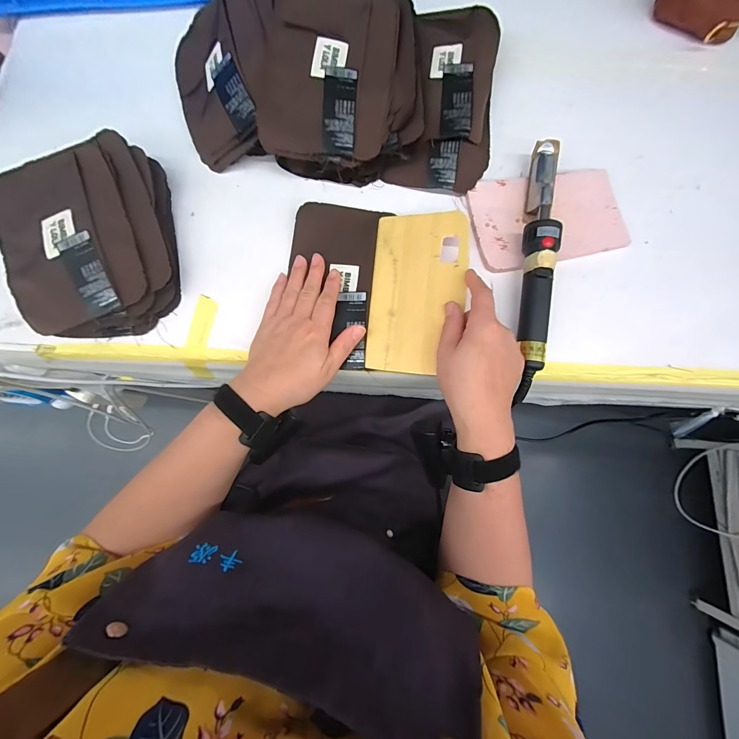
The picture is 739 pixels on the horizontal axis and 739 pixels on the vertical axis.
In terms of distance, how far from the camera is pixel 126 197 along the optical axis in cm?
38.0

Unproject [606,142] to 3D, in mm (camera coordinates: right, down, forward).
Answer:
(309, -296, 444)

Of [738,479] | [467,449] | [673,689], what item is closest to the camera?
[467,449]

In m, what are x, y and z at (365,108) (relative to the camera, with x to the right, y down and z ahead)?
(-0.005, -0.286, 0.373)

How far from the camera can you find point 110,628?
0.205m

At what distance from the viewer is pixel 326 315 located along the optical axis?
14.30 inches

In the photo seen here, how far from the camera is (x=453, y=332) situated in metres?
0.327

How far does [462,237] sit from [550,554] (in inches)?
60.02

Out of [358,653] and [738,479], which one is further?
[738,479]

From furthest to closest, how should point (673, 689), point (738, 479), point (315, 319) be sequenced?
point (673, 689), point (738, 479), point (315, 319)

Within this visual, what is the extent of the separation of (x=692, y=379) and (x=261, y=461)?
0.487m

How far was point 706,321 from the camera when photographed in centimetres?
39.4

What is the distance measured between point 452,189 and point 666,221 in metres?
0.268

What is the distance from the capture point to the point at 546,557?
1.431 meters

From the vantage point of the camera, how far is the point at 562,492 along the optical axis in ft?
4.479

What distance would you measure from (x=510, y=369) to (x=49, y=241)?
486 mm

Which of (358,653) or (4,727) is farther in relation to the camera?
(358,653)

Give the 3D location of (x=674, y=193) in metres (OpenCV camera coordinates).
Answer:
(0.385, -0.223, 0.429)

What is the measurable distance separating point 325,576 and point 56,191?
0.485 meters

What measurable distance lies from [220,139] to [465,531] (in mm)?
514

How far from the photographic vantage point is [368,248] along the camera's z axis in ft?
1.321

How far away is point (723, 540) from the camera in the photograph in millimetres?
949

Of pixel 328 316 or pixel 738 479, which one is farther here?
pixel 738 479
